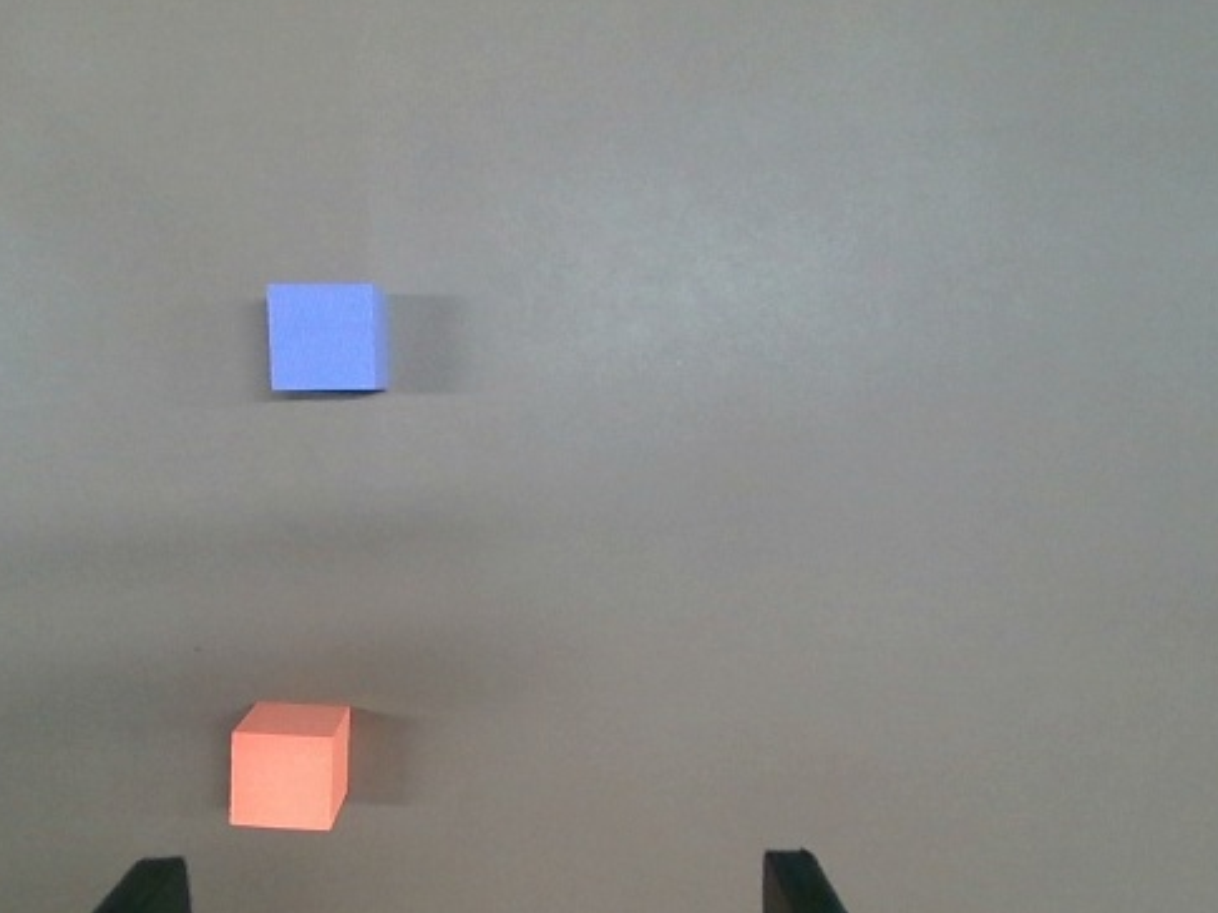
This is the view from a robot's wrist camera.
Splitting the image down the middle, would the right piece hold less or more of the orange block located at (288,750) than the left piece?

less

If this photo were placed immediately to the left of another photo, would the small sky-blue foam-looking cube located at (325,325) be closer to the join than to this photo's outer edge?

no

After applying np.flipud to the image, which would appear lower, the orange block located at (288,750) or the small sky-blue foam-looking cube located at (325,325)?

the small sky-blue foam-looking cube

